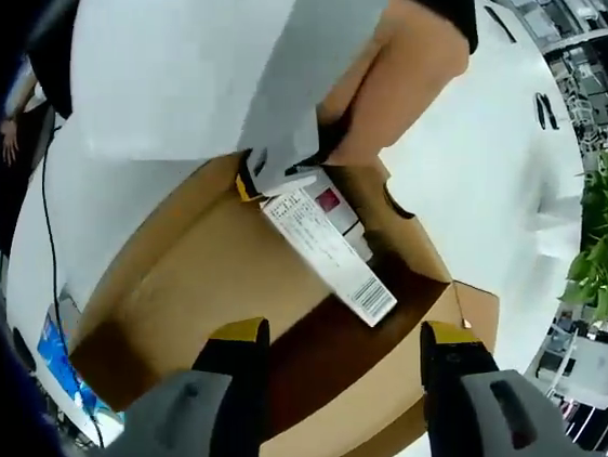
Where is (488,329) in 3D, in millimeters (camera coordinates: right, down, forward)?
(155, 92, 135)

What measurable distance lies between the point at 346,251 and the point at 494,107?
1.356 ft

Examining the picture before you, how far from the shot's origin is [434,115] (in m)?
0.233

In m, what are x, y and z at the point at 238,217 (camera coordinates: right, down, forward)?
(-0.058, -0.010, 0.196)

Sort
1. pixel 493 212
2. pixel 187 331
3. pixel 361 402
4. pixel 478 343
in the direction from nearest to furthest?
pixel 478 343 → pixel 361 402 → pixel 187 331 → pixel 493 212

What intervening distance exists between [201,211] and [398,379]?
0.215 m

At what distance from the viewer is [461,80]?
0.244m

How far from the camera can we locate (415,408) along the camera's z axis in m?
0.176

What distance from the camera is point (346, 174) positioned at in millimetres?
159

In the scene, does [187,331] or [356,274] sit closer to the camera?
[356,274]

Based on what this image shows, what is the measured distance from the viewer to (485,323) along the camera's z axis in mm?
135

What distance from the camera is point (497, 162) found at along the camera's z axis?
26.5 centimetres

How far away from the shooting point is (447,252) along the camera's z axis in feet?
0.796

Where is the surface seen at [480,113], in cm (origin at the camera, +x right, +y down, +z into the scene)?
(28.4, -19.1, 25.5)

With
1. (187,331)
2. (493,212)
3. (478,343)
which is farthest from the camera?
(493,212)

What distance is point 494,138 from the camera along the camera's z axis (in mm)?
264

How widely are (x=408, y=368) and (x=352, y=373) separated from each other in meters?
0.052

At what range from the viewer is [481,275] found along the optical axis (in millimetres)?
262

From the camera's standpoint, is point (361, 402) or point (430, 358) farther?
point (361, 402)

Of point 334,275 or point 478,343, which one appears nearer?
point 478,343

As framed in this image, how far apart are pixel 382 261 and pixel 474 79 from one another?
37.1 centimetres

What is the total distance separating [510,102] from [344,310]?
536 millimetres

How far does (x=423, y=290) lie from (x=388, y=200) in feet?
0.249
